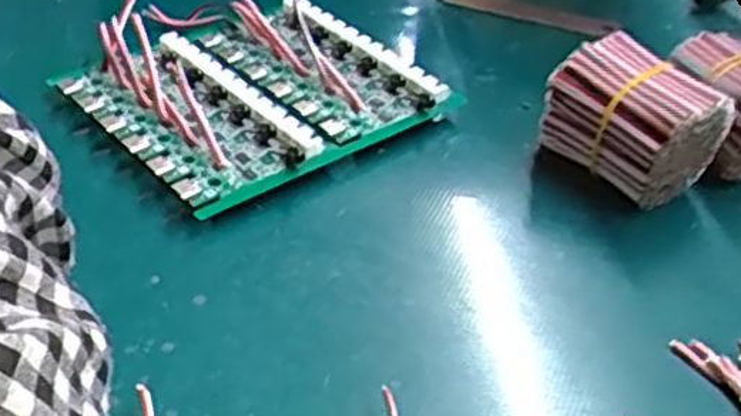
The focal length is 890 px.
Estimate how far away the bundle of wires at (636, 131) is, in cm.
30.8
